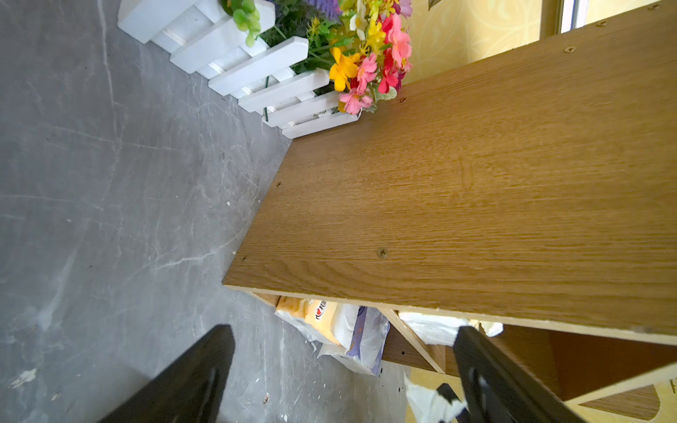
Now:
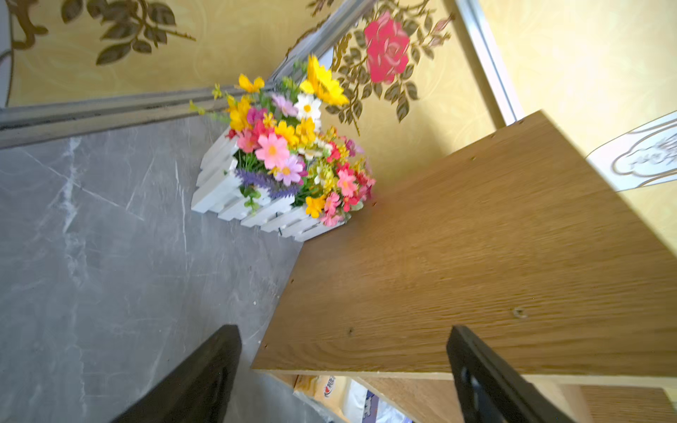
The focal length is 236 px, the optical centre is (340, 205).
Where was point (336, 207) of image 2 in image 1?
[369, 83]
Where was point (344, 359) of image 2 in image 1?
[375, 286]
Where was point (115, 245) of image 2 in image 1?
out of view
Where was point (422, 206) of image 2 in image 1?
[487, 105]
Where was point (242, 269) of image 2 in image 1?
[210, 153]
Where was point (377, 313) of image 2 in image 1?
[427, 234]
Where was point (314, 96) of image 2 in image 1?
out of view
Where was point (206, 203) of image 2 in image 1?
[149, 19]
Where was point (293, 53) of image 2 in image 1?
out of view
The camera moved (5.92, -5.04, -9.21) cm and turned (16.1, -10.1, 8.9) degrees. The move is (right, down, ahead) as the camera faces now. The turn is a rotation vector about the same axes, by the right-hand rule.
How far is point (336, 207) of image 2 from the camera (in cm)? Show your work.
Same point in image 1: (369, 83)
Lens distortion: small, but non-square pixels can throw off triangulation
Estimated depth ≈ 32.7 cm
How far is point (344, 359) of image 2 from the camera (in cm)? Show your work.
Same point in image 1: (375, 286)
Lens distortion: small, but non-square pixels can throw off triangulation
Estimated depth ≈ 23.0 cm
